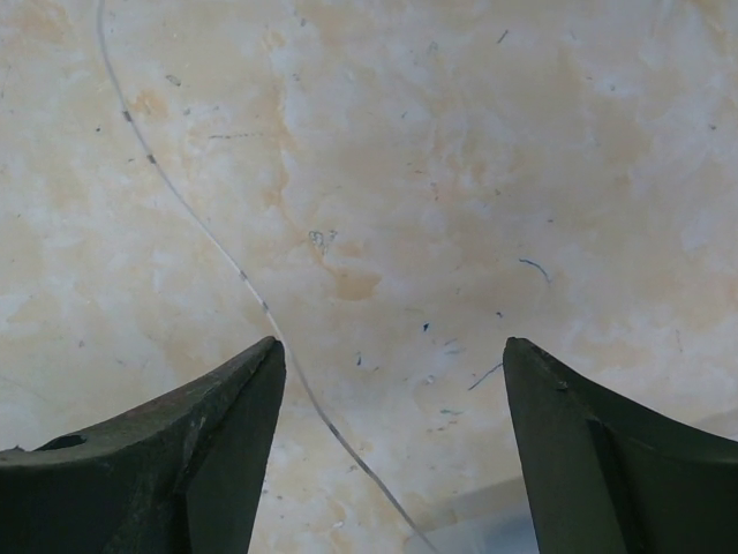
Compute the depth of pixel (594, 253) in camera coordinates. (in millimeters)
Around 230 millimeters.
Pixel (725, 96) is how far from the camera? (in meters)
Maybe 0.222 meters.
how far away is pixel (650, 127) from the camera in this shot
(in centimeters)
It's 22.2 centimeters away.
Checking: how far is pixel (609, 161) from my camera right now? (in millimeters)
Somewhere near 224 millimeters.
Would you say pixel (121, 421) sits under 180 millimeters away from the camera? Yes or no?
yes
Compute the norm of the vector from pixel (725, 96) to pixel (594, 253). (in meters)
Close to 0.097 meters.
